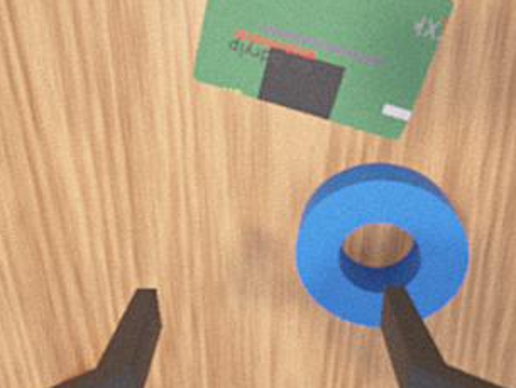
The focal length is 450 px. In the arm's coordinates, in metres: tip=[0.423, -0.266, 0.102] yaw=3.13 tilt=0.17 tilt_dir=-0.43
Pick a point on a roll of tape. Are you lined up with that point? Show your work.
Roll of tape: at (386, 204)
Where the gripper would land: (297, 193)
Gap right in the image: about 0.035 m
Gap up in the image: about 0.006 m (measured in the arm's xy plane; from this camera angle, the point appears below the landing spot)
Image right, in the arm's axes = (cos(yaw), sin(yaw)) = (cos(3.13), sin(3.13)) = (-1.000, 0.012)
Image up, in the arm's axes = (-sin(yaw), cos(yaw)) = (-0.012, -1.000)
Move = gap right * image right + gap up * image up = 0.035 * (-1.000, 0.012) + 0.006 * (-0.012, -1.000) = (-0.035, -0.006) m
Target = tip + move = (0.423, -0.266) + (-0.035, -0.006) = (0.388, -0.272) m
Length of the move = sqrt((-0.035)^2 + (-0.006)^2) = 0.036 m
Lined up (within 0.02 m)? 0.036 >= 0.02, so no
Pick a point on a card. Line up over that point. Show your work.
Card: at (317, 36)
Where the gripper would land: (297, 193)
Gap right in the image: about 0.006 m
Gap up in the image: about 0.064 m
Image right, in the arm's axes = (cos(yaw), sin(yaw)) = (cos(3.13), sin(3.13)) = (-1.000, 0.012)
Image up, in the arm's axes = (-sin(yaw), cos(yaw)) = (-0.012, -1.000)
Move = gap right * image right + gap up * image up = 0.006 * (-1.000, 0.012) + 0.064 * (-0.012, -1.000) = (-0.007, -0.064) m
Target = tip + move = (0.423, -0.266) + (-0.007, -0.064) = (0.416, -0.330) m
Length of the move = sqrt((-0.007)^2 + (-0.064)^2) = 0.064 m
Lined up before moving (within 0.02 m)? 0.064 >= 0.02, so no
